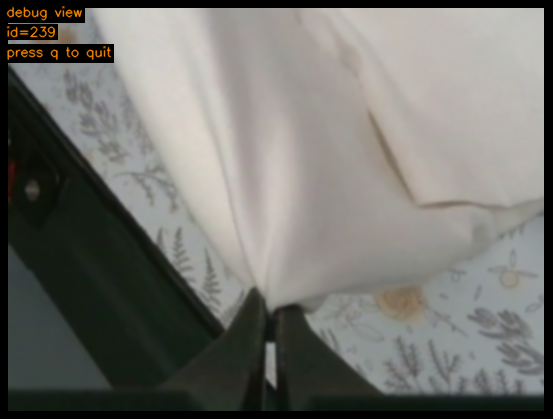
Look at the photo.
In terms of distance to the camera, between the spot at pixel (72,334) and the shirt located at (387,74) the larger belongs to the spot at pixel (72,334).
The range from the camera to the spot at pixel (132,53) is 14 centimetres.
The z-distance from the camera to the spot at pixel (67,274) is 49 centimetres.
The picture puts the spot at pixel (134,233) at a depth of 44 centimetres.
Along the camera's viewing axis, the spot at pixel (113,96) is 44 centimetres out.
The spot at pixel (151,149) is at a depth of 42 centimetres.
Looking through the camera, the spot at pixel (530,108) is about 27 centimetres away.
